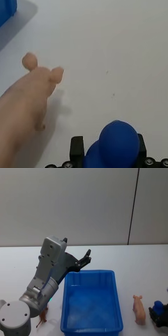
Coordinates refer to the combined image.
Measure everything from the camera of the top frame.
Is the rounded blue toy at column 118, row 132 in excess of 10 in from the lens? no
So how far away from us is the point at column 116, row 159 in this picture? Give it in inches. 5.7 in
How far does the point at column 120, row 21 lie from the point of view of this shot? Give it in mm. 281 mm
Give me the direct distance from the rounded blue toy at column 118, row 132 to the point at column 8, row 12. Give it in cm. 17.8 cm
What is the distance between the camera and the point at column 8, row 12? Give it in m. 0.258 m
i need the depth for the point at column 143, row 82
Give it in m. 0.232 m
